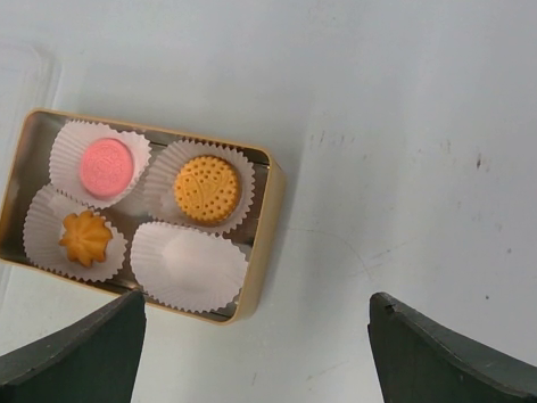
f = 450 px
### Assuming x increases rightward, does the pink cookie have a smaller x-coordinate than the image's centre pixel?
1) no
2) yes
2

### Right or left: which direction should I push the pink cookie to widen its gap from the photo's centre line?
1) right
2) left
2

